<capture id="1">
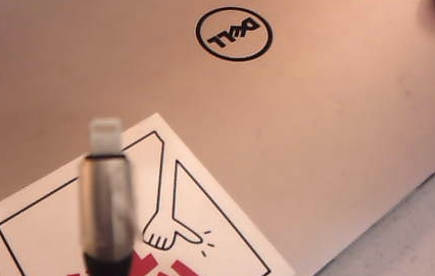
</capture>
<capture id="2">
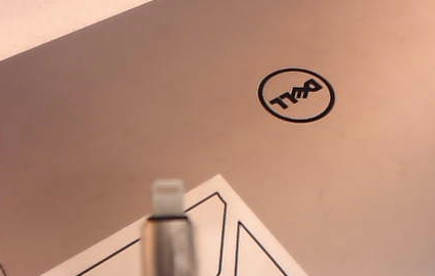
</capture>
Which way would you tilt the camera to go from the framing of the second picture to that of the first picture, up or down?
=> Down.
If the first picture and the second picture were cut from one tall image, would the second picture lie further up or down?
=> Up.
